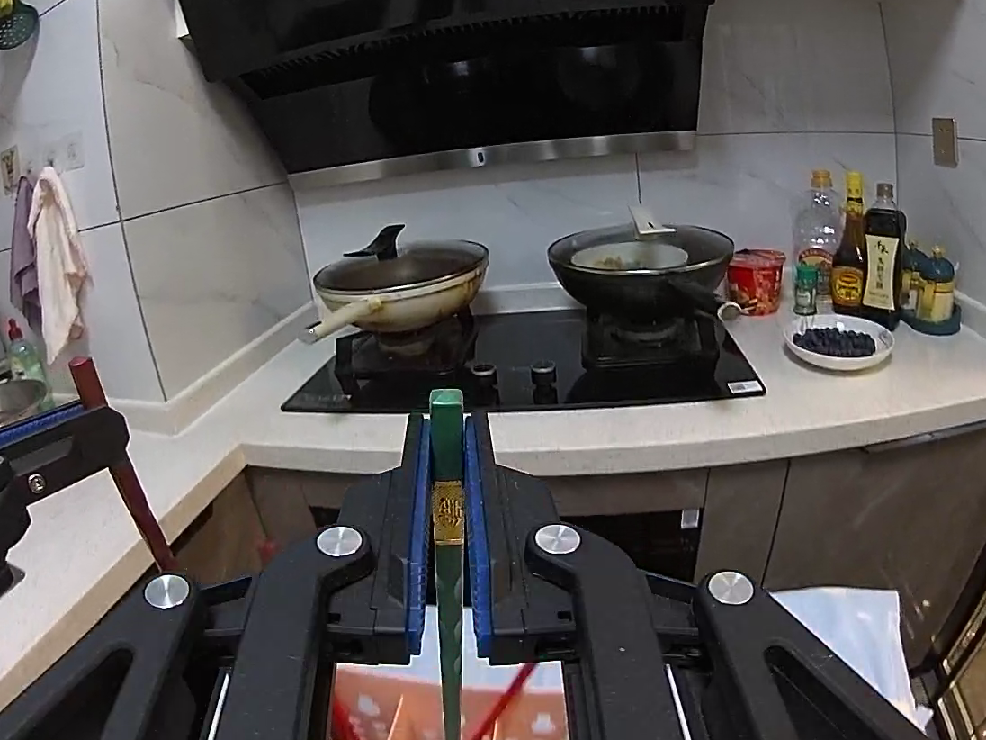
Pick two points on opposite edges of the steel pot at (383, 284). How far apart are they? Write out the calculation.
Physical size ≈ 29.8 cm
Opposite edges: (315, 287), (486, 269)
Size in the image = √((486 − 315)² + (287 − 269)²) = 172 px
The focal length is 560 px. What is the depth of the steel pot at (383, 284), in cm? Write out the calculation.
Depth = focal length × physical size ÷ size in the image = 560 × 29.8 ÷ 172 = 97.0 cm
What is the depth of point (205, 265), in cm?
95.3
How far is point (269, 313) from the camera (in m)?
1.165
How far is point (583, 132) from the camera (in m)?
1.054
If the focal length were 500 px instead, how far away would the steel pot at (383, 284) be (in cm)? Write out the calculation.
Depth = focal length × physical size ÷ size in the image = 500 × 29.8 ÷ 172 = 86.6 cm
